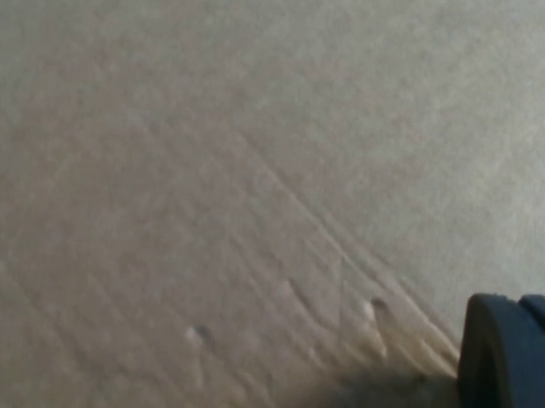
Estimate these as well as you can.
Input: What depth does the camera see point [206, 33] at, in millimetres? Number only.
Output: 124
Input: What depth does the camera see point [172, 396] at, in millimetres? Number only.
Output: 88
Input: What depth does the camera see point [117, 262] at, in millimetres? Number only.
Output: 97
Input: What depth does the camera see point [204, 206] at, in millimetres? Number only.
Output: 104
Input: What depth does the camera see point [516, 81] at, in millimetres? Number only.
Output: 134
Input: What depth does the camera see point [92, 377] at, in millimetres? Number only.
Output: 88
